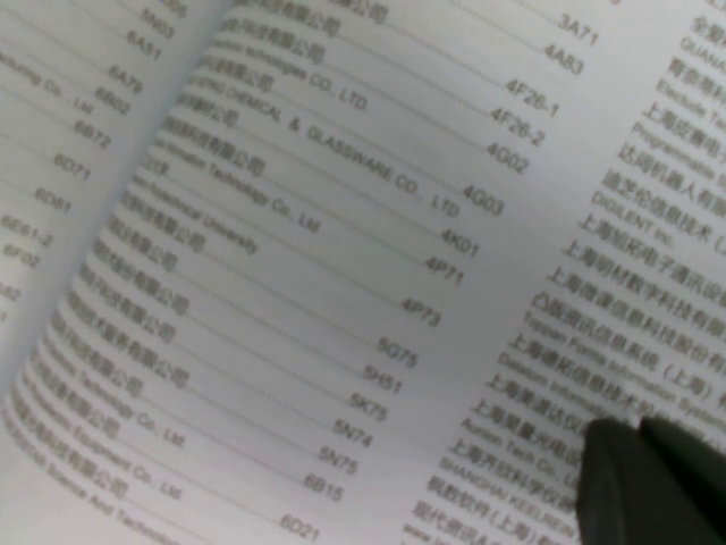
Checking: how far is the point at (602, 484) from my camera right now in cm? Close to 10.5 centimeters.
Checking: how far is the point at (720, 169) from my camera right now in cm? Close to 12.5 centimeters.
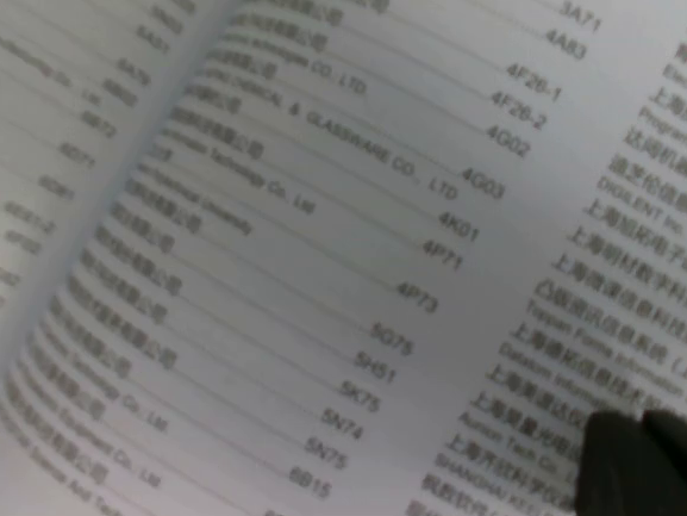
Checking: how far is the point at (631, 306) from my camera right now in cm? Close to 11.9 centimeters.
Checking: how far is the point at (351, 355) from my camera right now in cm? Close to 12.0 centimeters.
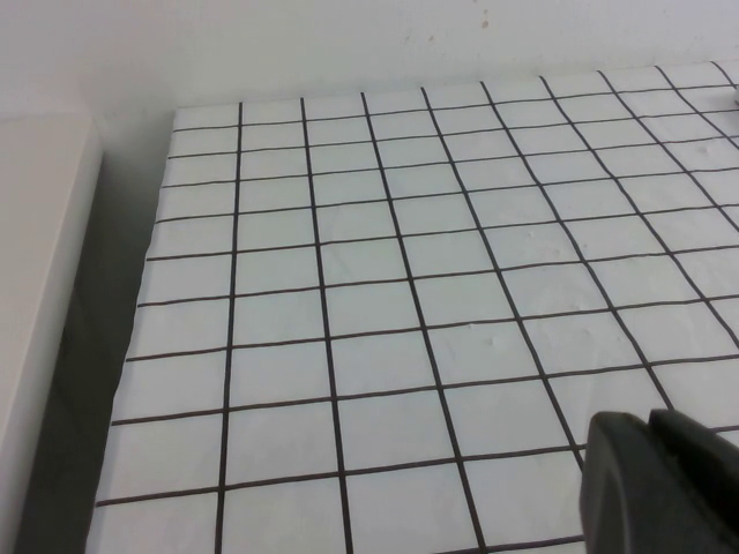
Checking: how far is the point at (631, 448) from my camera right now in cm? Close to 9.6 centimeters.
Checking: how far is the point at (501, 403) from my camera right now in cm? Close to 32.9 centimeters.
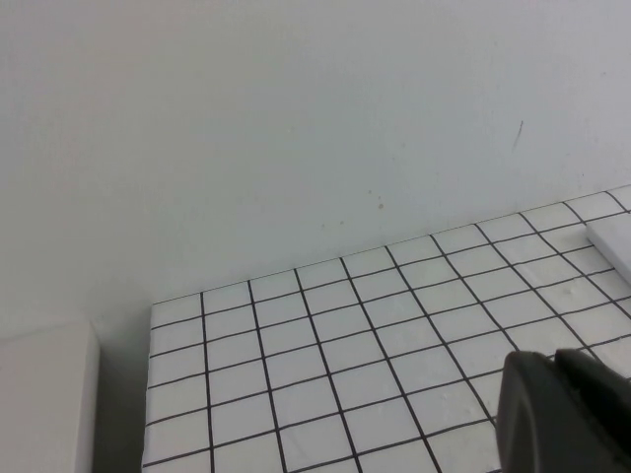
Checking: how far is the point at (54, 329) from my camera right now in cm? Close to 61.1 centimeters.
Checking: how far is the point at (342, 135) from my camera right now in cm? Close to 56.1 centimeters.
